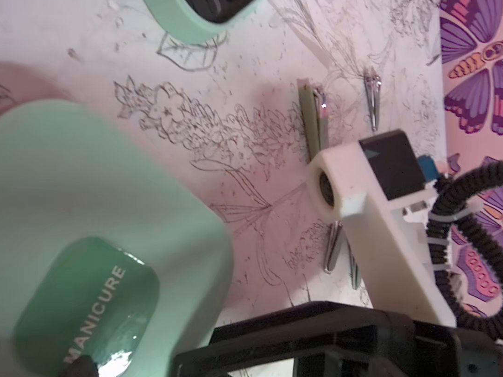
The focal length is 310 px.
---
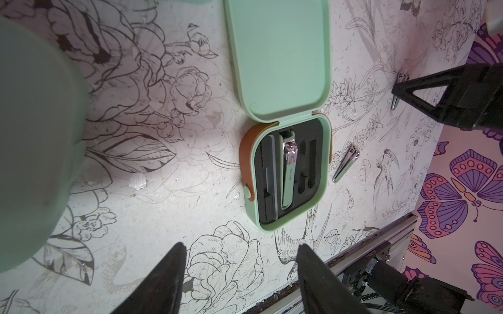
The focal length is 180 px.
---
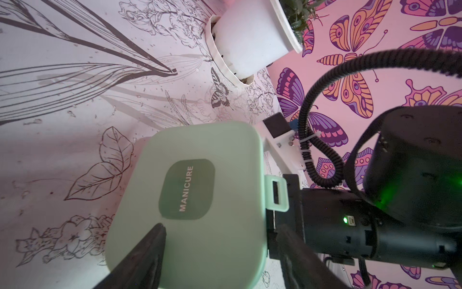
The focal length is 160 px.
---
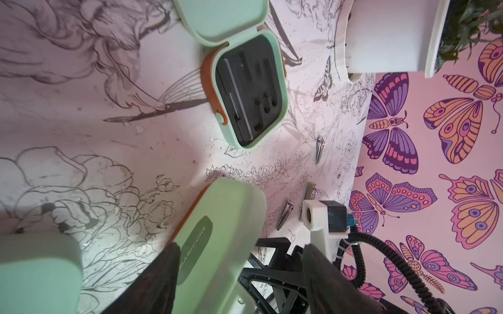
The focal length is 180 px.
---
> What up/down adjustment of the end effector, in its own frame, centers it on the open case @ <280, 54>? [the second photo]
Up by 0.092 m
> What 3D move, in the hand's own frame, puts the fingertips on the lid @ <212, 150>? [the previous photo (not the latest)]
Left by 0.008 m / up by 0.027 m / forward by 0.046 m
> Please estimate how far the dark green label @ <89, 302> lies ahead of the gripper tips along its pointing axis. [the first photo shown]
0.016 m
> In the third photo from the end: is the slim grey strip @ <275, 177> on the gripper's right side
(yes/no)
Yes
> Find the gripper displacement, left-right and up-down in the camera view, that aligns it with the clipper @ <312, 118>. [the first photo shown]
Right by 0.057 m / up by 0.035 m
